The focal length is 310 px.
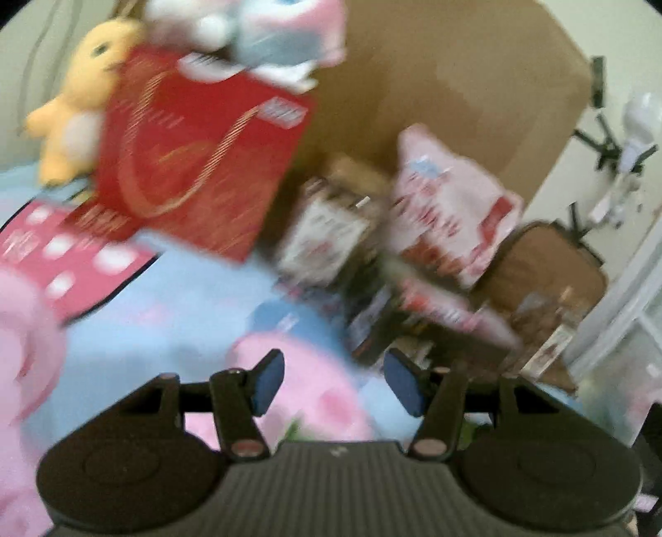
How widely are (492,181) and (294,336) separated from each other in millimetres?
368

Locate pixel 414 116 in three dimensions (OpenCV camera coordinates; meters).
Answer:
(0.102, -0.228, 0.367)

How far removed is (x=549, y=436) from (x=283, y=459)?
61 mm

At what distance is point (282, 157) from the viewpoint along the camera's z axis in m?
0.271

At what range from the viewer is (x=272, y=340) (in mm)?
268

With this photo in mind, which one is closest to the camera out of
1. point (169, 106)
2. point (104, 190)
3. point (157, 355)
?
point (157, 355)

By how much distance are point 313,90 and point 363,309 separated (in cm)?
28.4

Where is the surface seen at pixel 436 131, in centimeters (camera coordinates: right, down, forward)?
(13.6, -21.2, 37.9)

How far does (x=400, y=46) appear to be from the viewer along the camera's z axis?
310 millimetres

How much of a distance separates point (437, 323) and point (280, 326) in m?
0.148

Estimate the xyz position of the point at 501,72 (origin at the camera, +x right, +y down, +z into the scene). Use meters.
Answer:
(0.233, -0.305, 0.319)

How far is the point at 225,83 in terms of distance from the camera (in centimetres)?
21.9

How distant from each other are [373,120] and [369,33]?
0.127 m

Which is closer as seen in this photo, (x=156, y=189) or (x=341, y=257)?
(x=156, y=189)

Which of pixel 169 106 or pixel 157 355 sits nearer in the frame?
pixel 157 355

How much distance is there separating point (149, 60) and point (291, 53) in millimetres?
138

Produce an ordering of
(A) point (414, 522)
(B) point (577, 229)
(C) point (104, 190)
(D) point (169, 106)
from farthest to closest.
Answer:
(B) point (577, 229) > (C) point (104, 190) > (D) point (169, 106) > (A) point (414, 522)

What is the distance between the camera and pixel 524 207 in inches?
17.68

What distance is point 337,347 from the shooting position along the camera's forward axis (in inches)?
12.03

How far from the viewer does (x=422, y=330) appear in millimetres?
277

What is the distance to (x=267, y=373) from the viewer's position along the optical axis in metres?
0.106

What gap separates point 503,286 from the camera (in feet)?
1.687

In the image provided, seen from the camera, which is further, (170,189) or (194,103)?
(170,189)
